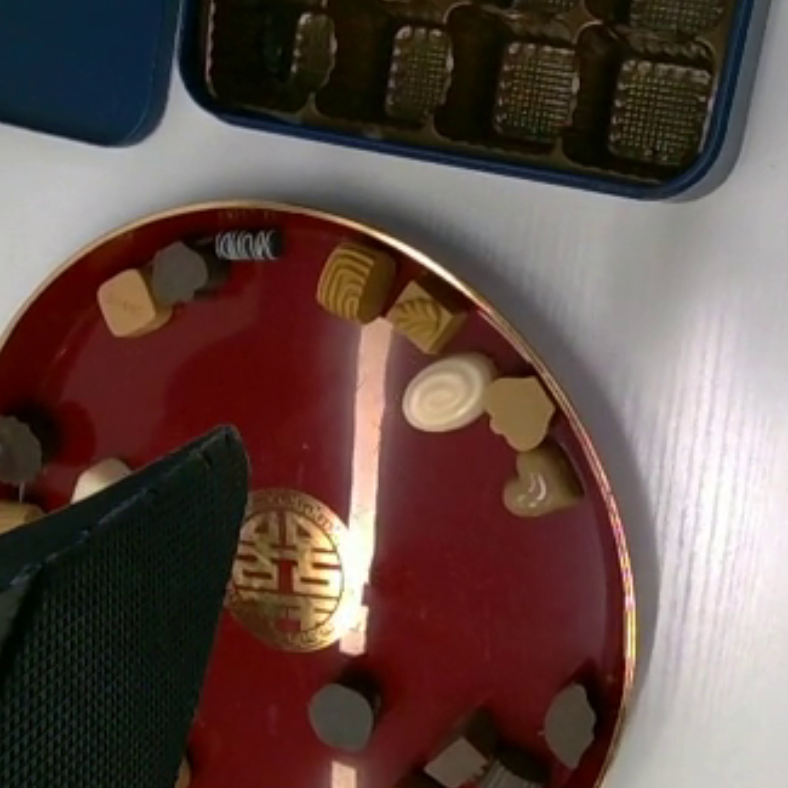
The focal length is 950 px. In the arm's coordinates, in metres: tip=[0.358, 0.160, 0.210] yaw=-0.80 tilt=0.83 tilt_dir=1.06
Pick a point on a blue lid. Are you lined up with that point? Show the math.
Blue lid: pixel (30, 18)
Where the gripper would land if it went straight down: (696, 346)
Offset right in the image ≈ -0.281 m
Offset up in the image ≈ 0.130 m
Image right, in the arm's axes = (cos(yaw), sin(yaw)) = (cos(-0.80), sin(-0.80)) = (0.697, -0.717)
Image up, in the arm's axes = (-sin(yaw), cos(yaw)) = (0.717, 0.697)
Move = offset right × image right + offset up × image up = -0.281 × (0.697, -0.717) + 0.130 × (0.717, 0.697) = (-0.103, 0.292) m
New position = tip + move = (0.358, 0.160) + (-0.103, 0.292) = (0.255, 0.452) m
Distance to move = √((-0.103)² + 0.292²) = 0.310 m
Lined up (within 0.02 m)? 0.310 ≥ 0.02, so no
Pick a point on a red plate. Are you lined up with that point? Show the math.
Red plate: pixel (471, 607)
Where the gripper would land if it went straight down: (696, 346)
Offset right in the image ≈ -0.084 m
Offset up in the image ≈ -0.105 m
Image right, in the arm's axes = (cos(yaw), sin(yaw)) = (cos(-0.80), sin(-0.80)) = (0.697, -0.717)
Image up, in the arm's axes = (-sin(yaw), cos(yaw)) = (0.717, 0.697)
Move = offset right × image right + offset up × image up = -0.084 × (0.697, -0.717) + (-0.105) × (0.717, 0.697) = (-0.134, -0.013) m
New position = tip + move = (0.358, 0.160) + (-0.134, -0.013) = (0.224, 0.147) m
Distance to move = √((-0.134)² + (-0.013)²) = 0.135 m
Lined up (within 0.02 m)? 0.135 ≥ 0.02, so no
